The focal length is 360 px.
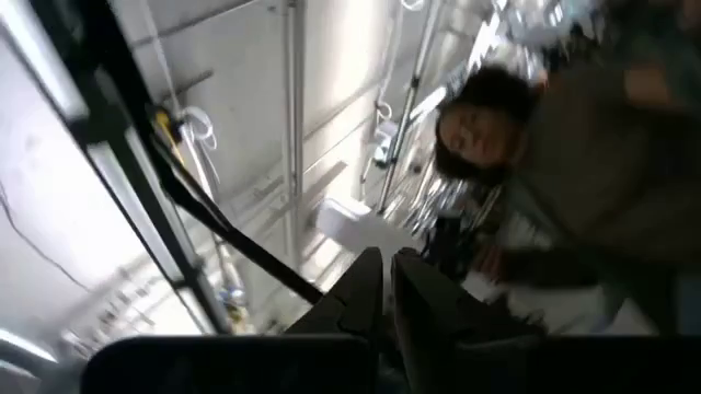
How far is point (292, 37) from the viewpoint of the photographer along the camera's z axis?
137.63 inches

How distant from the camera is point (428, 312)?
67 millimetres

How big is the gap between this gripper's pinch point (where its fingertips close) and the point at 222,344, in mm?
78

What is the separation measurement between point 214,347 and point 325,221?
17.073ft

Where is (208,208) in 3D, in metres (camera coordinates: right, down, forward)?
(-0.445, 0.023, 1.085)

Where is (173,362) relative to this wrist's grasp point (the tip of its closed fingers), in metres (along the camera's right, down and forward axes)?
(-0.028, -0.003, -0.074)

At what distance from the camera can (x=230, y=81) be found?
332.9 cm

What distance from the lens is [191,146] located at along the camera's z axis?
10.971ft

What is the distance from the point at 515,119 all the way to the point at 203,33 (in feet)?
9.79

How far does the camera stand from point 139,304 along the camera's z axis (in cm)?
301.8

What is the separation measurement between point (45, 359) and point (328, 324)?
3.50m

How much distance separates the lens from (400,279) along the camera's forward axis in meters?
0.09

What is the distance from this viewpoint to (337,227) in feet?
17.01

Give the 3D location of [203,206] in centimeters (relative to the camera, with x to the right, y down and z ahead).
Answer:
(-46.6, 1.6, 109.3)

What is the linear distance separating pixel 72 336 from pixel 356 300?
11.452ft

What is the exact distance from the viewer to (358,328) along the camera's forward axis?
2.37 inches

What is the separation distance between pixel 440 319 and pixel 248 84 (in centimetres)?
376.9

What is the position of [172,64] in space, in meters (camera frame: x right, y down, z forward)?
(-1.479, -1.119, 2.869)

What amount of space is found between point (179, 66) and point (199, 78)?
20.0 cm

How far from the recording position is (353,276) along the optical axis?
8.1 cm
